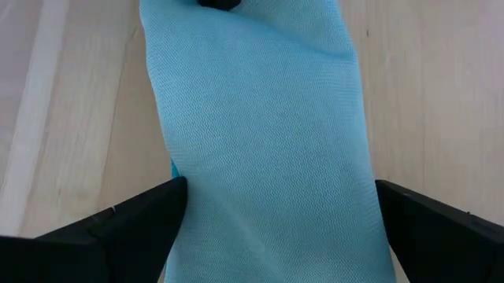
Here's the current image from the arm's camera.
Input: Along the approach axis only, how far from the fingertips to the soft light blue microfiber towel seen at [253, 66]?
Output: 1.2 centimetres
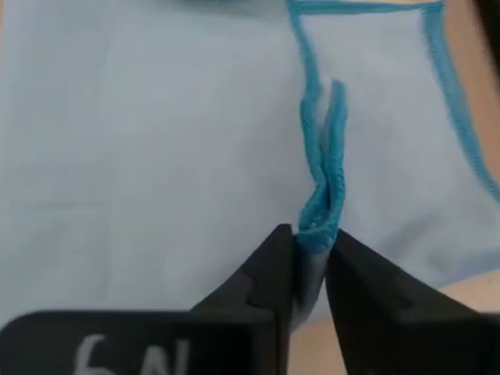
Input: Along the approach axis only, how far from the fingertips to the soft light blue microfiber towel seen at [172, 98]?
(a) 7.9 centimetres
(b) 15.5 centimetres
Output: a
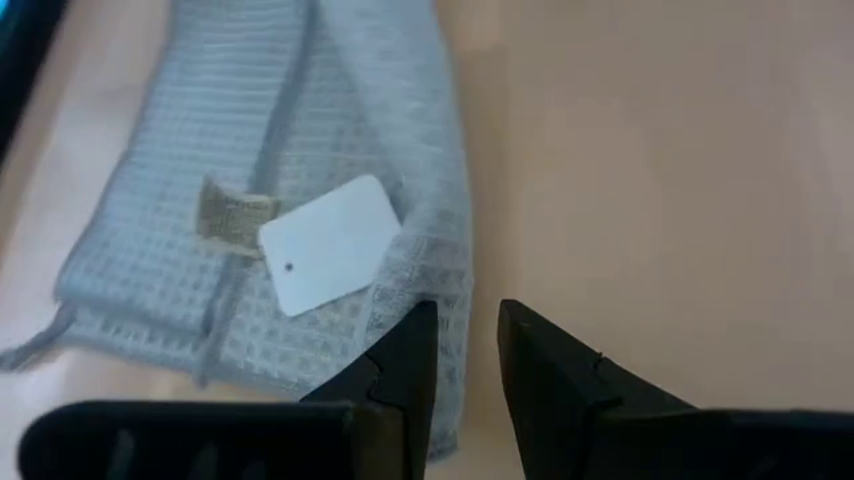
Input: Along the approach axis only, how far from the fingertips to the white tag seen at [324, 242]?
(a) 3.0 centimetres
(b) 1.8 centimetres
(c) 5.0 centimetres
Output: c
